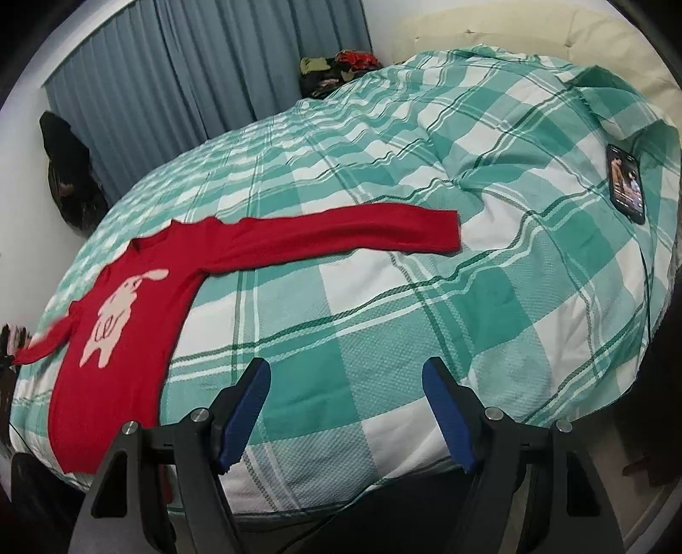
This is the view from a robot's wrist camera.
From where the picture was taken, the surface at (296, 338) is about 228 millimetres away.
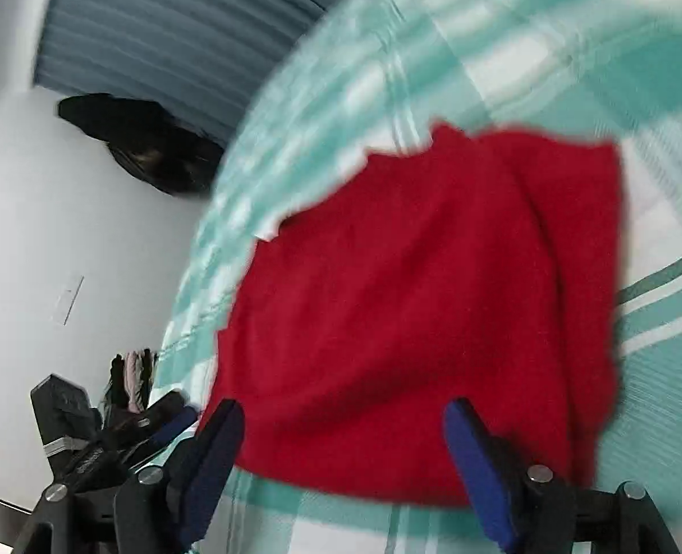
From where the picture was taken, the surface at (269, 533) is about 183 millimetres away.
